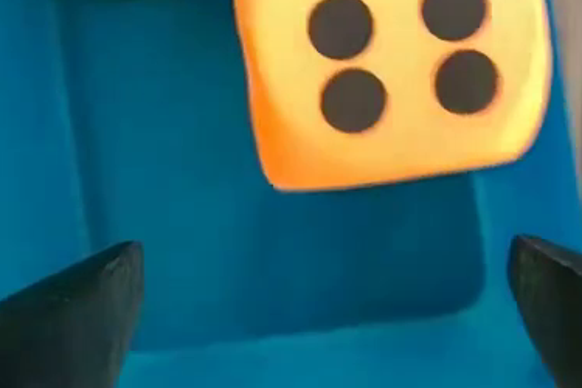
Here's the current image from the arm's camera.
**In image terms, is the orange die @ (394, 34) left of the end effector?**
no

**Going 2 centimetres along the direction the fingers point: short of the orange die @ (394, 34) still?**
yes

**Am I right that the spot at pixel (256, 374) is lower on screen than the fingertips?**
yes

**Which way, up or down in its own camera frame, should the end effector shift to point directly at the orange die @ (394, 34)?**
up

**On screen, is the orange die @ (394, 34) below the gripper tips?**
no

